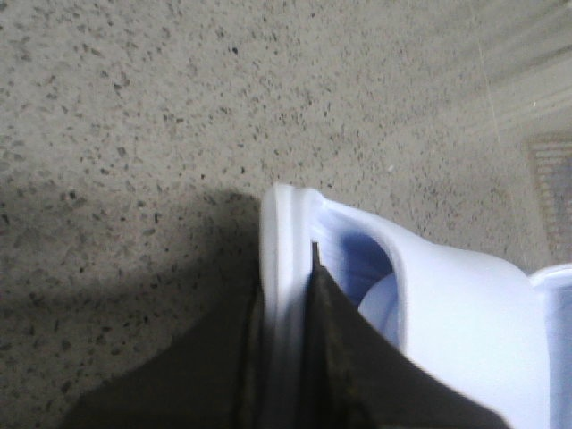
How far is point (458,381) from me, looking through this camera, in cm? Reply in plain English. The camera is 14.8 cm from point (458,381).
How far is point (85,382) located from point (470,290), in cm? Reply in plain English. Approximately 13.3 cm.
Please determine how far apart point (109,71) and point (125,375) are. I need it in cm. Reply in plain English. I get 11.1 cm.
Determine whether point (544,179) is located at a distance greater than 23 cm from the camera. yes
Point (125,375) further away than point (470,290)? no
